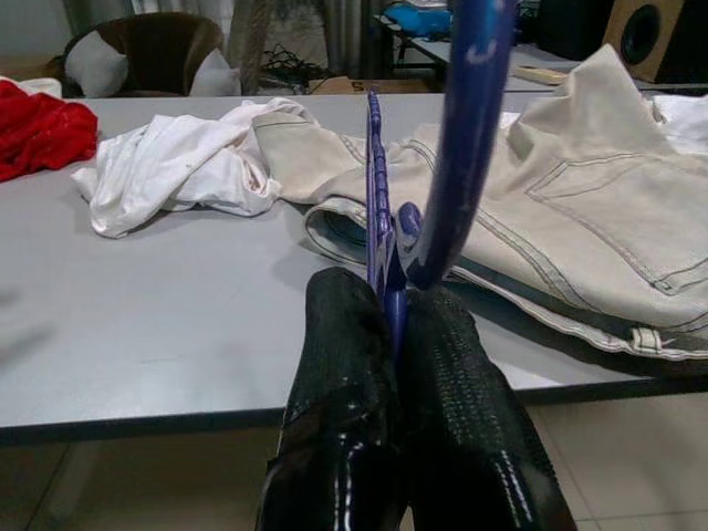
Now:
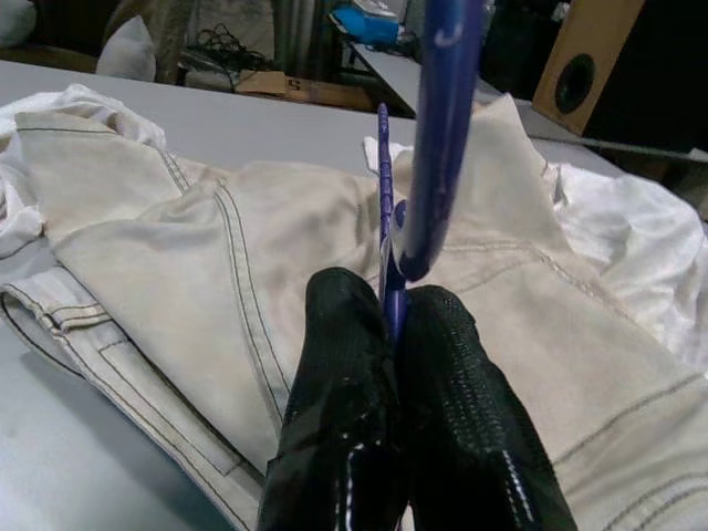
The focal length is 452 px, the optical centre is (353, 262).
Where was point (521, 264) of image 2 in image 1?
[640, 165]
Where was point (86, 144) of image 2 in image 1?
[295, 132]
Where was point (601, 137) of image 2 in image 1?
[673, 81]
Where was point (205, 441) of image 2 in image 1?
[473, 271]
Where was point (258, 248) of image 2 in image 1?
hidden
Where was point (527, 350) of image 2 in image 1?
[660, 212]
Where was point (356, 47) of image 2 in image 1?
[414, 40]
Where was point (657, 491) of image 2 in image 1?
out of view
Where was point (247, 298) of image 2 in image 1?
hidden
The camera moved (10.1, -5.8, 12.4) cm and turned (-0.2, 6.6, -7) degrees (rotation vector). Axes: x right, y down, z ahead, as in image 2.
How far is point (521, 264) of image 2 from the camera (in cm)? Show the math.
Same point in image 1: (640, 165)
Lens distortion: small
Corrected for the turn = (640, 165) rotated by (0.2, -6.6, 7) degrees = (581, 200)
Disparity in y = 200 - 264 = -64 px
Pixels from centre = 200 - 262 = -62 px
Depth = (focal length · move down - pixels from centre · move ahead) / disparity = (452 · (-5.8) - (-62) · 12.4) / (-64) = (-2621.6 - (-768.8)) / (-64) = -1852.8 / (-64) = 28.9 cm
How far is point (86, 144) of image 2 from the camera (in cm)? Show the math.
Same point in image 1: (295, 132)
Lens distortion: small
Corrected for the turn = (295, 132) rotated by (0.2, -6.6, 7) degrees = (258, 118)
Disparity in x = 258 - 86 = 172 px
Pixels from centre = 258 - 353 = -95 px
Depth = (focal length · move right - pixels from centre · move ahead) / disparity = (452 · 10.1 - (-95) · 12.4) / 172 = (4565.2 - (-1178)) / 172 = 5743.2 / 172 = 33.4 cm
